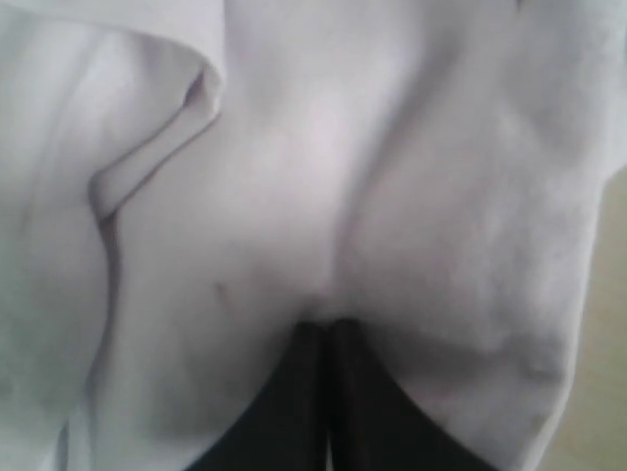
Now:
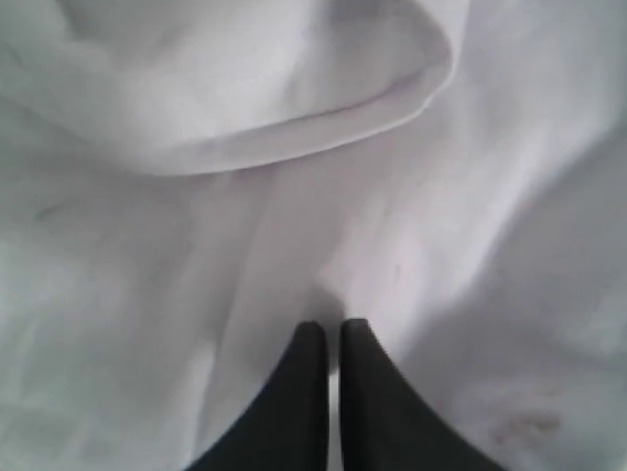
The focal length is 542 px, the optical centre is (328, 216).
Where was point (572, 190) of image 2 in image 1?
[387, 162]
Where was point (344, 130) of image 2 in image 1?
[95, 146]
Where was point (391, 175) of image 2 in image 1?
[166, 186]
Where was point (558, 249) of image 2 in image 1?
[387, 238]
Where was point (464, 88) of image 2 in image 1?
[227, 70]
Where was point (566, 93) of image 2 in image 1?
[346, 46]
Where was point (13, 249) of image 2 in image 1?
out of view
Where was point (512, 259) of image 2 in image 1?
[340, 258]
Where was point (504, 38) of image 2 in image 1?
[258, 0]
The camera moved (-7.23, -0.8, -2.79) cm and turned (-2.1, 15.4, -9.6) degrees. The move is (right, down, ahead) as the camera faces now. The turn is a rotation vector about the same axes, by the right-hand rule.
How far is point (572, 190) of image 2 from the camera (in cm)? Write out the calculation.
Match in image 1: (387, 162)
Lens distortion: small
Without the rotation = (387, 162) rotated by (2.1, -15.4, 9.6) degrees = (251, 140)
Shift in x = 251 - 572 = -321 px
Pixels from centre = 251 - 328 = -77 px
Depth = (focal length · move right - pixels from centre · move ahead) / shift = (542 · (-7.23) - (-77) · (-2.79)) / (-321) = (-3918.66 - 214.83) / (-321) = -4133.49 / (-321) = 12.9 cm
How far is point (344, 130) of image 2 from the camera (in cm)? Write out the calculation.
Match in image 1: (95, 146)
Lens distortion: small
Without the rotation = (95, 146) rotated by (2.1, -15.4, 9.6) degrees = (-87, 53)
Shift in x = -87 - 344 = -431 px
Pixels from centre = -87 - 328 = -415 px
Depth = (focal length · move right - pixels from centre · move ahead) / shift = (542 · (-7.23) - (-415) · (-2.79)) / (-431) = (-3918.66 - 1157.85) / (-431) = -5076.51 / (-431) = 11.8 cm
